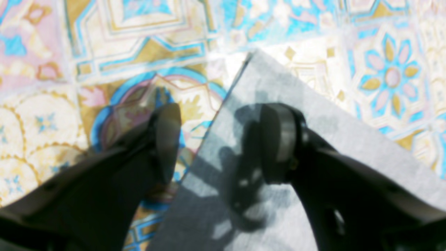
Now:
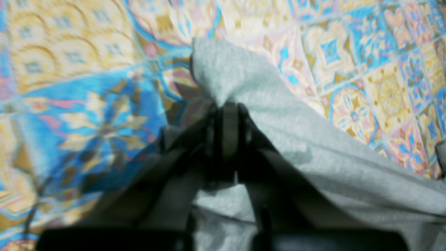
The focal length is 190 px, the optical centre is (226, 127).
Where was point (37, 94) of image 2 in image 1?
out of view
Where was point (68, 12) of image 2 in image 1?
[19, 167]
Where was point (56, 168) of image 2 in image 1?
out of view
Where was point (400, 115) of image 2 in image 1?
out of view
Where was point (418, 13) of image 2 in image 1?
out of view
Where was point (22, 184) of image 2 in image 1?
out of view
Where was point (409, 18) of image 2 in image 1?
out of view
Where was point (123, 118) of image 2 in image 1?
out of view
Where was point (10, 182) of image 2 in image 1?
out of view
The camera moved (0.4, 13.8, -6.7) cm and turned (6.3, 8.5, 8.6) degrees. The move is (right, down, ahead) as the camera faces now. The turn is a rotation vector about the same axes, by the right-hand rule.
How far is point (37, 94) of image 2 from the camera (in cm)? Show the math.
Match in image 1: out of view, so can't triangulate
Depth by eye ~ 13.4 cm
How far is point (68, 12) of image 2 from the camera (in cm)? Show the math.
Match in image 1: (19, 167)
Lens distortion: too large to triangulate
Depth by eye ~ 14.5 cm
